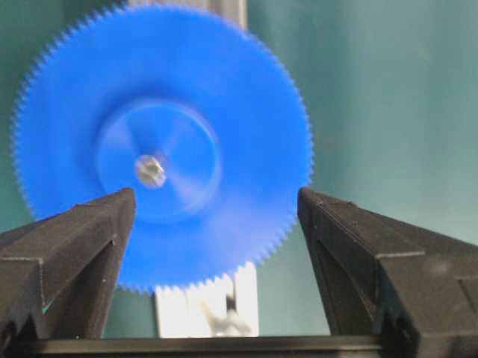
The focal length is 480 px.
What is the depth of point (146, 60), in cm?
23.5
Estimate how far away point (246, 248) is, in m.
0.259
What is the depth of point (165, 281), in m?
0.266
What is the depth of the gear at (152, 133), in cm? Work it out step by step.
True size ≈ 15.5 cm
Edges: (49, 52), (285, 237)
Size in the image = √((285 − 49)² + (237 − 52)²) = 300 px
Depth = focal length × true size ÷ size in the image = 480 × 15.5 ÷ 300 = 24.8 cm
